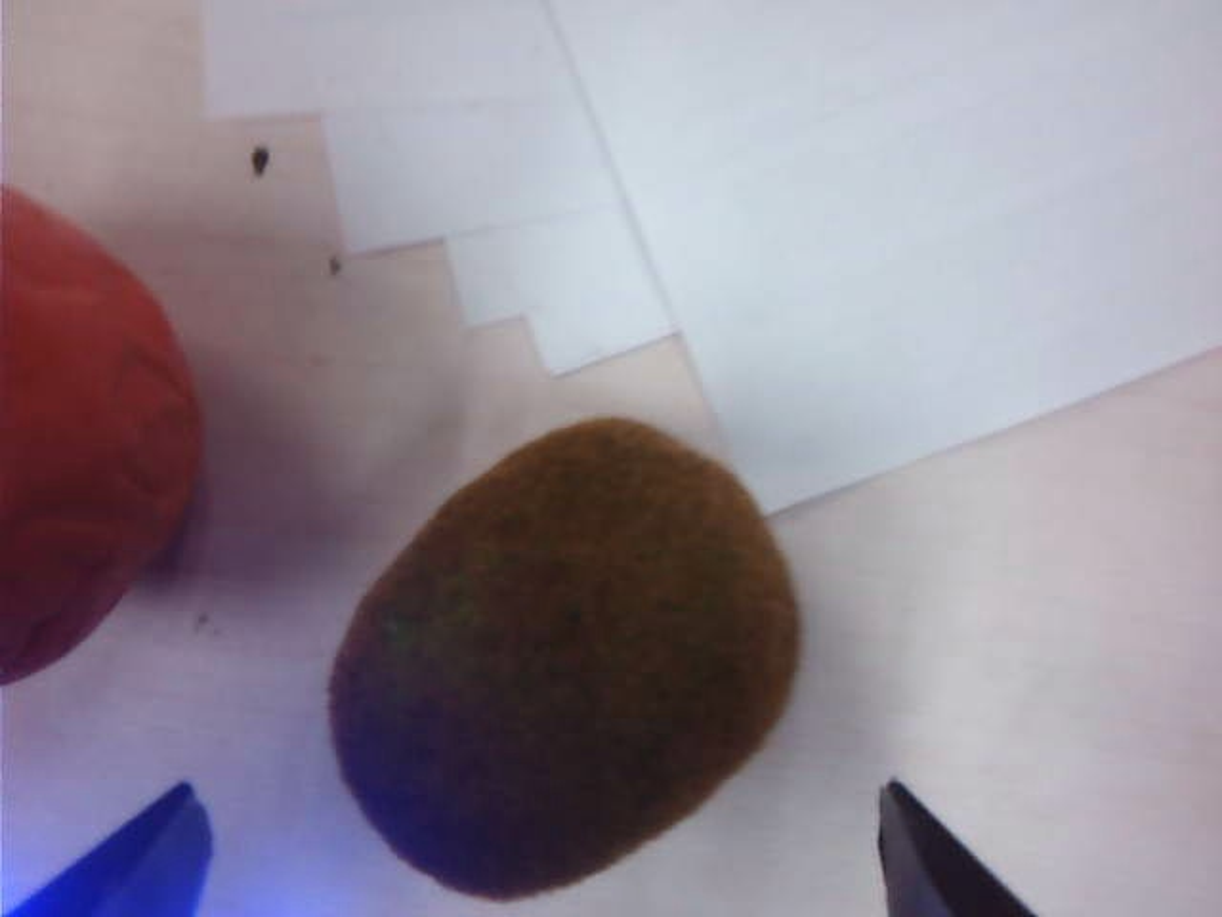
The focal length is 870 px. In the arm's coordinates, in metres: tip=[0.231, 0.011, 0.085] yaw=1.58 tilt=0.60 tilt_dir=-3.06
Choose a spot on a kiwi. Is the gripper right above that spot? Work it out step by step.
Kiwi: pixel (569, 658)
Spot straight below the gripper: (554, 762)
Offset right in the image ~ 0.001 m
Offset up in the image ~ 0.013 m
Image right, in the arm's axes = (cos(yaw), sin(yaw)) = (cos(1.58), sin(1.58)) = (-0.009, 1.000)
Image up, in the arm's axes = (-sin(yaw), cos(yaw)) = (-1.000, -0.009)
Move = offset right * image right + offset up * image up = 0.001 * (-0.009, 1.000) + 0.013 * (-1.000, -0.009) = (-0.013, 0.001) m
Target = tip + move = (0.231, 0.011) + (-0.013, 0.001) = (0.218, 0.012) m
Length of the move = sqrt((-0.013)**2 + 0.001**2) = 0.013 m
Lined up (within 0.02 m)? 0.013 < 0.02, so yes
